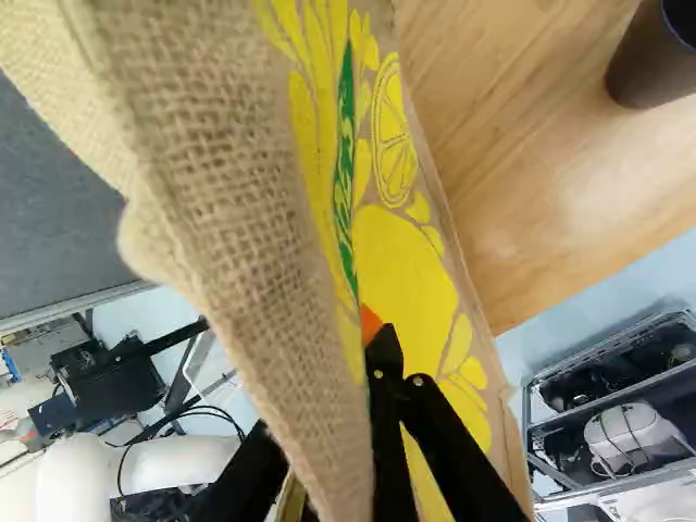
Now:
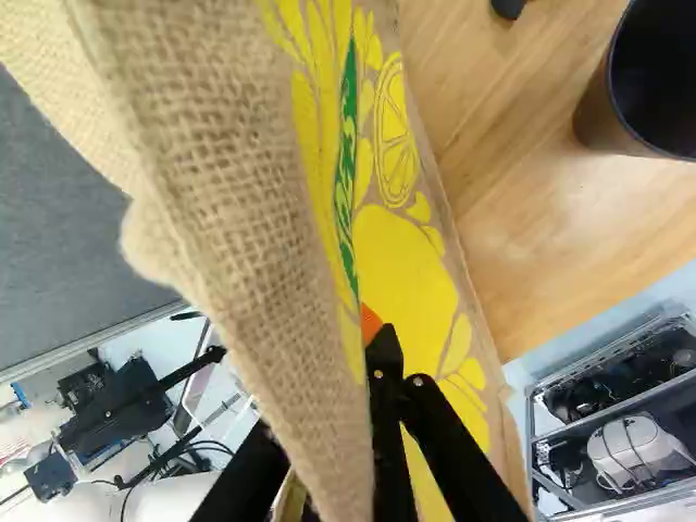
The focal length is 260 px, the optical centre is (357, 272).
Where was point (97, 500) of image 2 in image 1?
[96, 450]
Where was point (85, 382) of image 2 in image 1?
[78, 359]
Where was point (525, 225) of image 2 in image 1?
[552, 181]
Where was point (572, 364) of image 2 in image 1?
[571, 357]
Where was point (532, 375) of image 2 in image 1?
[530, 366]
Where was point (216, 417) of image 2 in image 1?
[216, 387]
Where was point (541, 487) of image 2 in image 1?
[536, 470]
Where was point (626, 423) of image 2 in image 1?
[625, 409]
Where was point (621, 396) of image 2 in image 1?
[618, 387]
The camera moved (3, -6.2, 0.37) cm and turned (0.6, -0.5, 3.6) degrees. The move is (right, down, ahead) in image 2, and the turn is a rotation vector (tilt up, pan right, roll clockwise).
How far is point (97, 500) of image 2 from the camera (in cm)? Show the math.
Same point in image 1: (96, 450)
Lens distortion: too large to triangulate
Depth ≈ 44.7 cm
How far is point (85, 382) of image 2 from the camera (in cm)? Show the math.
Same point in image 1: (78, 359)
Lens distortion: too large to triangulate
Depth ≈ 405.8 cm
